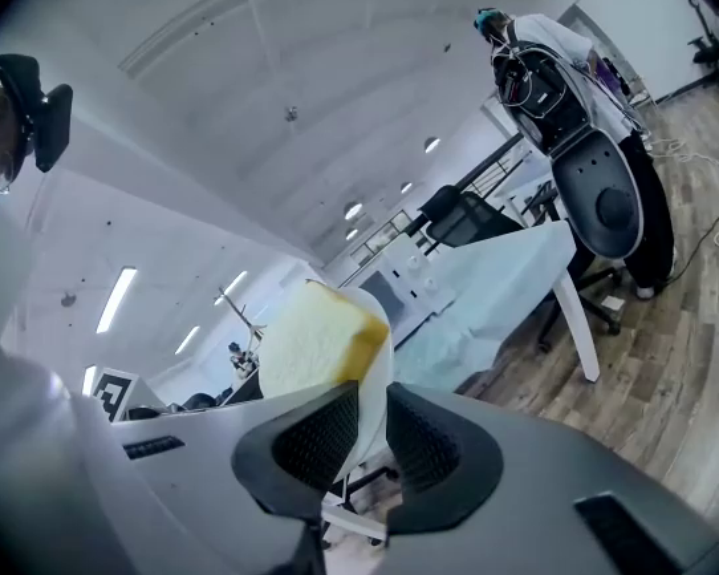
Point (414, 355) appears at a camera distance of 0.483 metres.
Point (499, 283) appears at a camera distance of 0.423 metres.
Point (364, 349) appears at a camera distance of 0.112 metres.
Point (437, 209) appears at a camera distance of 1.181 metres.
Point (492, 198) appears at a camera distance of 1.234 metres.
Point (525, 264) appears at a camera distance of 0.396 metres.
